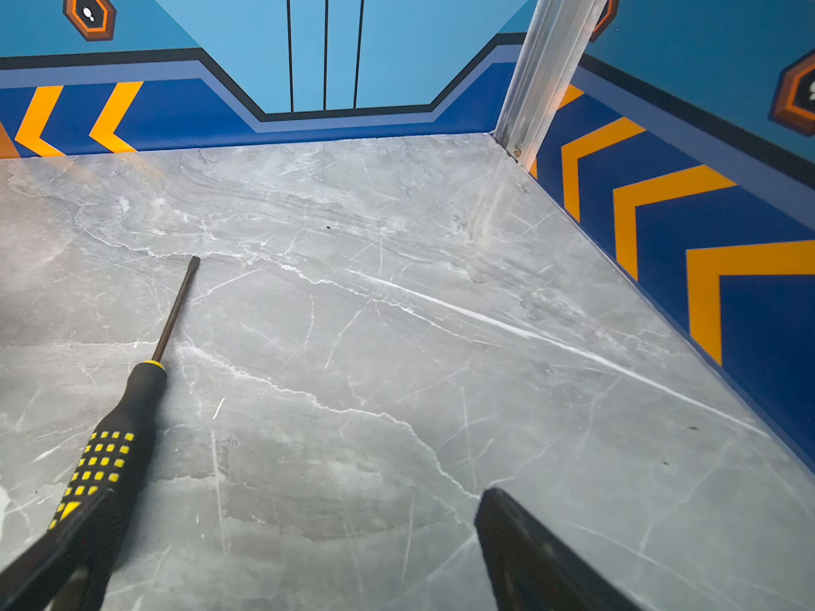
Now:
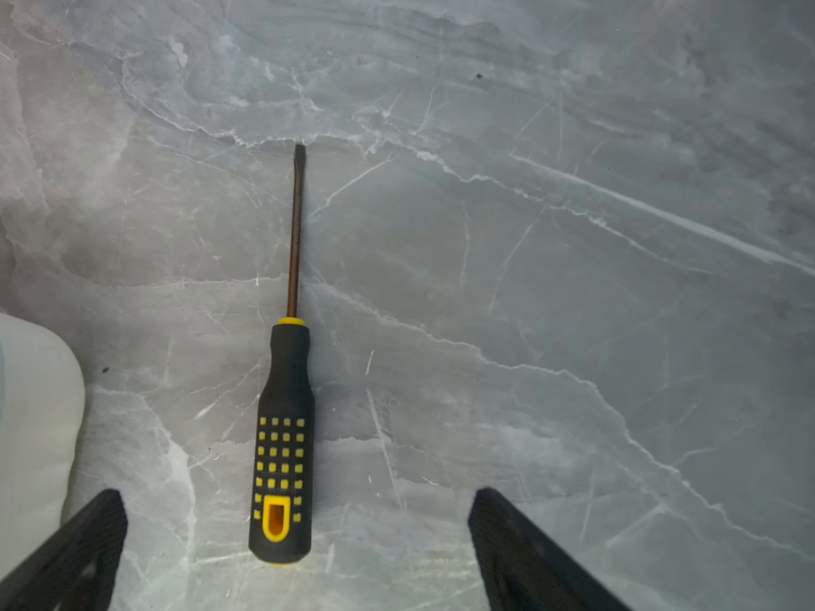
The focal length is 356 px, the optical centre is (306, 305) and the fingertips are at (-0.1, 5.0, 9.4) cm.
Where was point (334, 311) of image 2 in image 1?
[196, 367]
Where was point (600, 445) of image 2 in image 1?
[416, 478]
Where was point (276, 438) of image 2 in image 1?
[100, 449]
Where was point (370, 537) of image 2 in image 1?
[183, 586]
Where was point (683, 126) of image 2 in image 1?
[459, 259]
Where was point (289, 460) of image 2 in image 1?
[106, 469]
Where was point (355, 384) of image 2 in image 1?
[201, 426]
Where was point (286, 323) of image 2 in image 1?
[147, 363]
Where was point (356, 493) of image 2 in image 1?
[179, 535]
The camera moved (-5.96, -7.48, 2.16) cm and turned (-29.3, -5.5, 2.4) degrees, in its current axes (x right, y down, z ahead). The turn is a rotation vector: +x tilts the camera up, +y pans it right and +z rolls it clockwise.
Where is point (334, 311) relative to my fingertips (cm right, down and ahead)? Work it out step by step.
In image 1: (196, 367)
Lens distortion: small
With the camera's turn undone = (196, 367) rotated by (29.3, 5.5, -2.4) degrees = (228, 184)
Disparity in y = 184 − 311 = -127 px
Pixels from centre = 184 − 305 = -121 px
Depth = (focal length × move down − pixels from centre × move ahead) ÷ disparity = (356 × (-7.48) − (-121) × 2.16) ÷ (-127) = (-2662.88 − (-261.36)) ÷ (-127) = -2401.52 ÷ (-127) = 18.9 cm
Right of the camera = (x − centre x) × depth ÷ focal length = (334 − 306) × 18.9 ÷ 356 = 1.5 cm
Down from the camera = (y − centre y) × depth ÷ focal length = (311 − 305) × 18.9 ÷ 356 = 0.3 cm
From the fingertips = (right, down, depth) − fingertips = (1.5, 0.3, 18.9) − (-0.1, 5.0, 9.4) = (1.6, -4.7, 9.5) cm
Between the fingers? no
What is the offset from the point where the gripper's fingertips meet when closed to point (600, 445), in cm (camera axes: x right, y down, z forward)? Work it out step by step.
In image 1: (416, 478)
Lens distortion: small
With the camera's turn undone = (416, 478) rotated by (29.3, 5.5, -2.4) degrees = (445, 281)
Disparity in y = 281 − 445 = -164 px
Pixels from centre = 281 − 305 = -24 px
Depth = (focal length × move down − pixels from centre × move ahead) ÷ disparity = (356 × (-7.48) − (-24) × 2.16) ÷ (-164) = (-2662.88 − (-51.84)) ÷ (-164) = -2611.04 ÷ (-164) = 15.9 cm
Right of the camera ≈ 13.2 cm
Down from the camera ≈ 5.9 cm
From the fingertips = (right, down, depth) − fingertips = (13.2, 5.9, 15.9) − (-0.1, 5.0, 9.4) = (13.3, 0.9, 6.5) cm
Between the fingers? no
